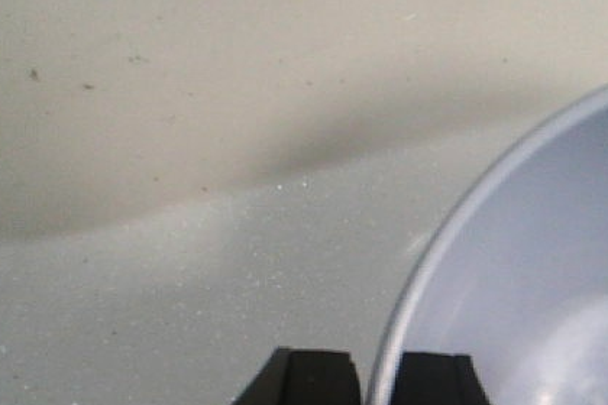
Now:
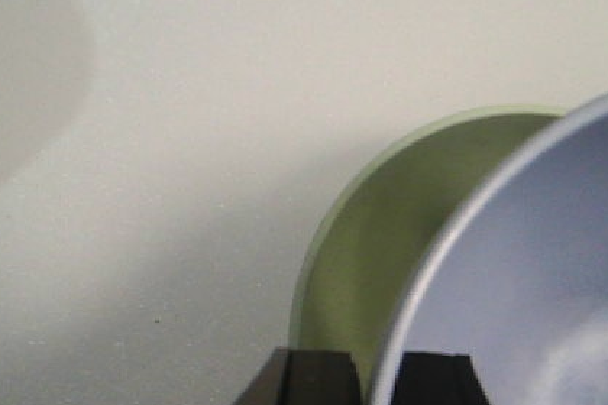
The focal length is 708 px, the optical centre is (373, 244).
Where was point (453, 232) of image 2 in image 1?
moved
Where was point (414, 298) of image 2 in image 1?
moved
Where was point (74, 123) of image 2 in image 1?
out of view
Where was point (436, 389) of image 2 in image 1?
on the gripper
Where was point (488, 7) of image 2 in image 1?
out of view
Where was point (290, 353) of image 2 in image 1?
on the gripper
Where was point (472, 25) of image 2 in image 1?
out of view
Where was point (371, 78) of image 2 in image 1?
out of view
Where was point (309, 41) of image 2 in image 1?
out of view
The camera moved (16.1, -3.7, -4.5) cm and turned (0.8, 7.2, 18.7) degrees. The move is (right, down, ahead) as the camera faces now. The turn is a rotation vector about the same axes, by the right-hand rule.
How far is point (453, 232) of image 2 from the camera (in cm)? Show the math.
Match in image 1: it moved, so can't triangulate
Depth ≈ 11.9 cm
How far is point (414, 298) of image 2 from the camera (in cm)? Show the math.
Match in image 1: it moved, so can't triangulate
Depth ≈ 11.6 cm
